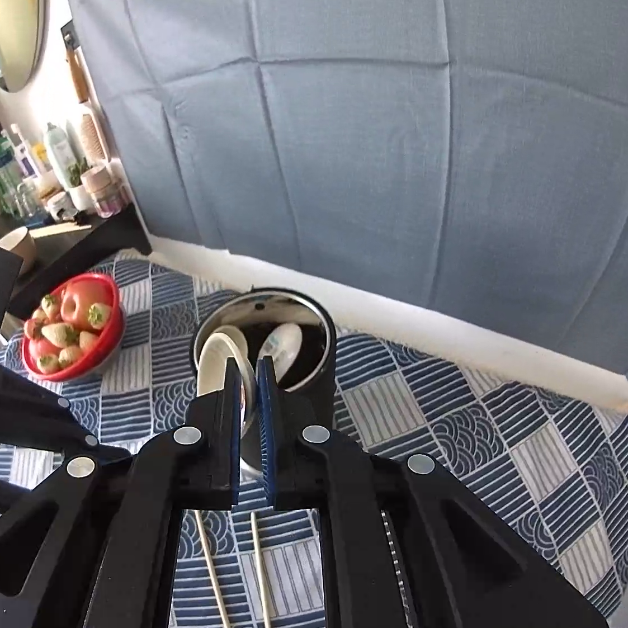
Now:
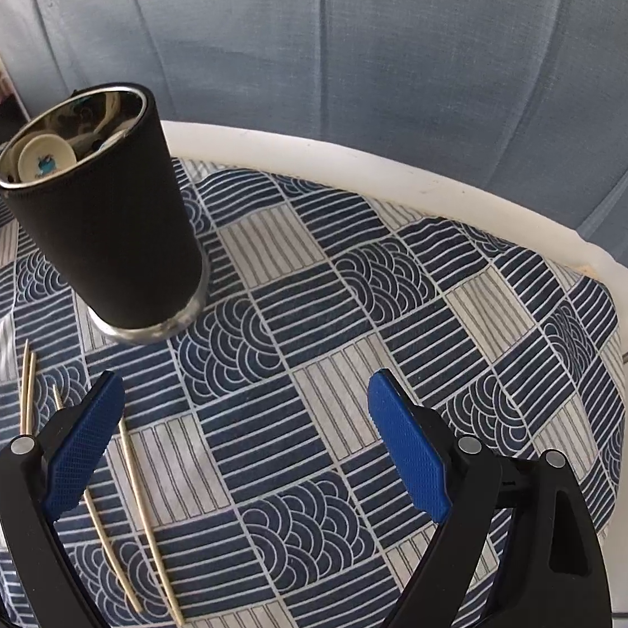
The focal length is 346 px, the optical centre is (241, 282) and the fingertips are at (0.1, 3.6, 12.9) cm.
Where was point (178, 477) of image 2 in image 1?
[298, 584]
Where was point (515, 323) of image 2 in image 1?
[561, 468]
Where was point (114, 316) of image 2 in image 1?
[255, 458]
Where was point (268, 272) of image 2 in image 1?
[381, 434]
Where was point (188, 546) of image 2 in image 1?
out of view
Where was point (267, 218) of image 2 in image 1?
[383, 386]
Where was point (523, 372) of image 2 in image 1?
[560, 506]
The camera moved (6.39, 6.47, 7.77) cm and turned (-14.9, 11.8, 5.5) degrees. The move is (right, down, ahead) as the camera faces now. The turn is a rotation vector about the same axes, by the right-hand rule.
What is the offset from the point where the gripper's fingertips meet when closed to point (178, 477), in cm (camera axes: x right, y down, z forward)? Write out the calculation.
Same point in image 1: (298, 584)
Lens distortion: too large to triangulate
Estimated depth ≈ 20.3 cm
Right of the camera ≈ -4.2 cm
Down from the camera ≈ 13.1 cm
Offset = (right, down, depth) − fingertips = (-4.2, 13.1, 20.3) − (0.1, 3.6, 12.9) = (-4.3, 9.5, 7.4) cm
Would the fingertips close on that exact spot? no
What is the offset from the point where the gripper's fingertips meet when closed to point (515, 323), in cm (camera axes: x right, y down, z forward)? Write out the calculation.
Same point in image 1: (561, 468)
Lens distortion: too large to triangulate
Estimated depth ≈ 23.0 cm
Right of the camera ≈ 24.1 cm
Down from the camera ≈ 3.6 cm
Offset = (right, down, depth) − fingertips = (24.1, 3.6, 23.0) − (0.1, 3.6, 12.9) = (24.0, 0.0, 10.1) cm
Would the fingertips close on that exact spot? no
